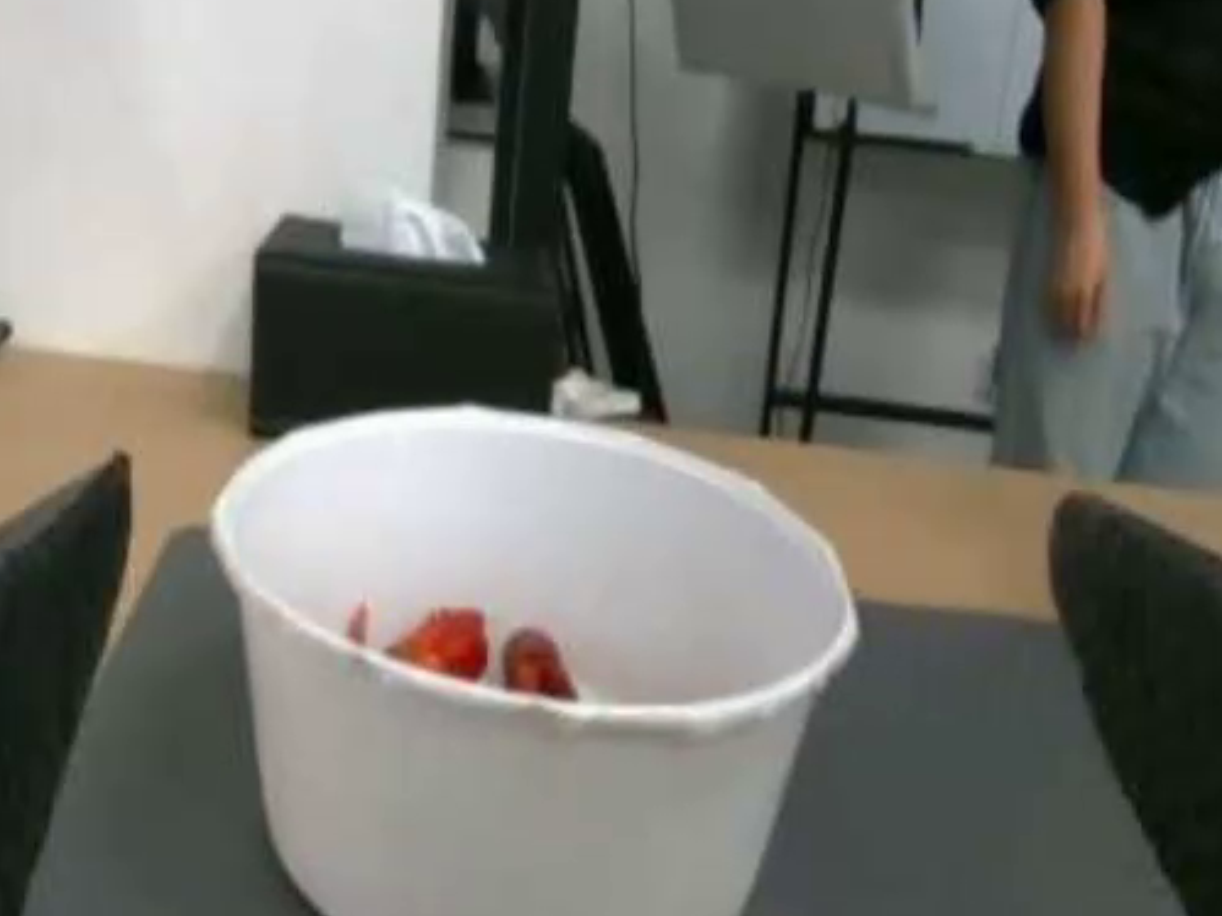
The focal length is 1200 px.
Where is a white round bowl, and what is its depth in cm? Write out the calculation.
Location: (532, 851)
Edge pixels: (228, 578), (777, 808)
Span in pixels = √((777 − 228)² + (808 − 578)²) = 595 px
Real span ≈ 19.2 cm
Depth = focal length × real span ÷ span in pixels = 1200 × 19.2 ÷ 595 = 38.7 cm
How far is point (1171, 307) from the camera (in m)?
1.756
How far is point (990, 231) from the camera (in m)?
2.973
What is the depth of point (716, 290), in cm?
302.5
